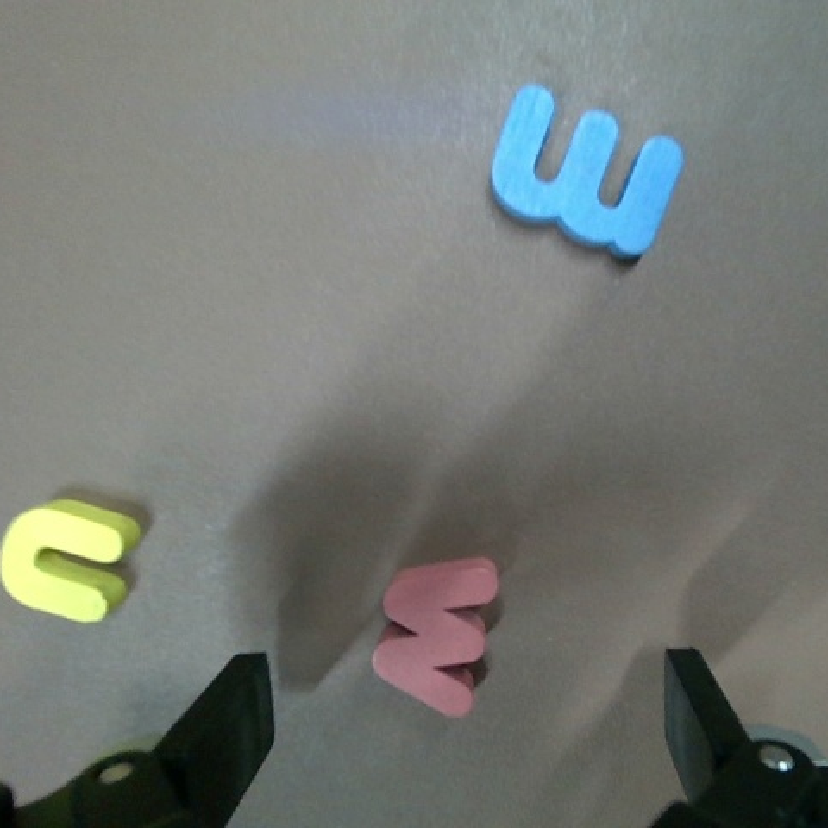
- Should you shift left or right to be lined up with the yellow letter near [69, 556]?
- Left.
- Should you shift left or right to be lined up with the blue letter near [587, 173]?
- Right.
